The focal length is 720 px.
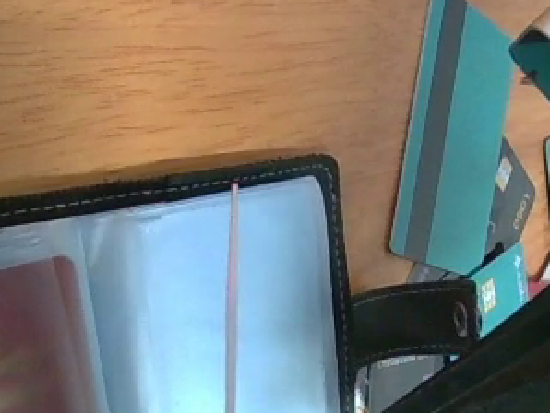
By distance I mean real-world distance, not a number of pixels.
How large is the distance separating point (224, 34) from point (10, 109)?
0.187 feet

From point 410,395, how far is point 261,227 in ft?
0.178

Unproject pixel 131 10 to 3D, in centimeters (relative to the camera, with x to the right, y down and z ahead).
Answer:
(-3.0, -4.0, 15.3)

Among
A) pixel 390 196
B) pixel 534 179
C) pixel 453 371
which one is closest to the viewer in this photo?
pixel 453 371

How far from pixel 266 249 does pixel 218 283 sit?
0.054ft

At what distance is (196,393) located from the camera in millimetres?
154

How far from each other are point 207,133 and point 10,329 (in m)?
0.066

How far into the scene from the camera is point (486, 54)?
254mm

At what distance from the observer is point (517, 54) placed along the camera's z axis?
17.3 centimetres

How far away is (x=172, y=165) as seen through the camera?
0.161 meters

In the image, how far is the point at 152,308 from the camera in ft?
0.477

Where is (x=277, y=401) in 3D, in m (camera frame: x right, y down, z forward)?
(0.001, 0.048, 0.175)

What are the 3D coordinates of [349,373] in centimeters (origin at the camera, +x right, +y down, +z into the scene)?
(2.1, 4.7, 20.0)

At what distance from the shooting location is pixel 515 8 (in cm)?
26.9

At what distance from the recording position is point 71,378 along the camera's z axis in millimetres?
132

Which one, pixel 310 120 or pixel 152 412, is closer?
pixel 152 412

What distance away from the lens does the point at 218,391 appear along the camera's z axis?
0.521 ft

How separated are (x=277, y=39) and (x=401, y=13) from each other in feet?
0.175

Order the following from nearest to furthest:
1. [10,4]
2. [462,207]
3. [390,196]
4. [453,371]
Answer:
[10,4], [453,371], [390,196], [462,207]

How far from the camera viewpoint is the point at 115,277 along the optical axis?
139mm

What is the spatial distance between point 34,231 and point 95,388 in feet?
0.107

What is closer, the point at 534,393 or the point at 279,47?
the point at 534,393

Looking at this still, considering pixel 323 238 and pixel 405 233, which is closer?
pixel 323 238
